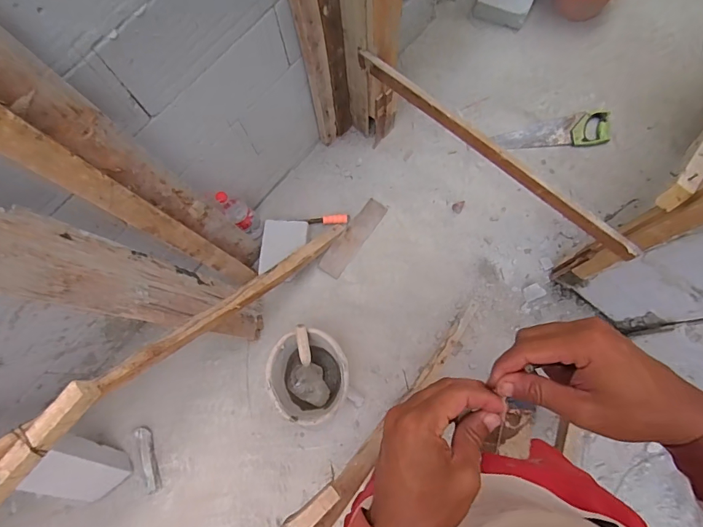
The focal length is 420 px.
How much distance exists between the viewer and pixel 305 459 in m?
1.275

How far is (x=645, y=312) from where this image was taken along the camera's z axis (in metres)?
1.135

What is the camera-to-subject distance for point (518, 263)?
1378mm

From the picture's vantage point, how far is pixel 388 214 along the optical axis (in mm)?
1420

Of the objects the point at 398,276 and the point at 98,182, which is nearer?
the point at 98,182

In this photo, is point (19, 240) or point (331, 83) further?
point (331, 83)

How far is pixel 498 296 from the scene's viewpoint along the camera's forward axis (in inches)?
53.26

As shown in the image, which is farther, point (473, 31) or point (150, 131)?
point (473, 31)

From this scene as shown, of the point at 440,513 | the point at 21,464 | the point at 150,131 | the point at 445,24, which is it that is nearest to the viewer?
the point at 440,513

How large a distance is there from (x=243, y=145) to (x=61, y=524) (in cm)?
120.9

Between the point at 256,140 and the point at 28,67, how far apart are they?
662mm

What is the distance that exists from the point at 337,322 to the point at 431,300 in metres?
0.319

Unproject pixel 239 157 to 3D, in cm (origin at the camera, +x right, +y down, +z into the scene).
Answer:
(-32.4, -30.6, 120.3)

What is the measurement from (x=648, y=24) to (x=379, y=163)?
3.857ft

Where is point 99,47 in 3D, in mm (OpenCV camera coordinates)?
(-424, -363, 700)

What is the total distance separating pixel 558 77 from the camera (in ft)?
5.046

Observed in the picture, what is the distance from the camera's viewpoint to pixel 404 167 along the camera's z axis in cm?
146.1

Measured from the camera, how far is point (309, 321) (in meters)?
1.389

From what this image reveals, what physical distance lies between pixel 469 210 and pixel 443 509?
4.098 feet

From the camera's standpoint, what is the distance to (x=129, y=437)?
1269 mm

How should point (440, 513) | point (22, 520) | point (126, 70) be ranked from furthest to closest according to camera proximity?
point (22, 520) → point (126, 70) → point (440, 513)

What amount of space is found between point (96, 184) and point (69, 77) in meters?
0.177

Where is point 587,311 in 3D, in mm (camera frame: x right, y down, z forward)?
(750, 154, 1325)
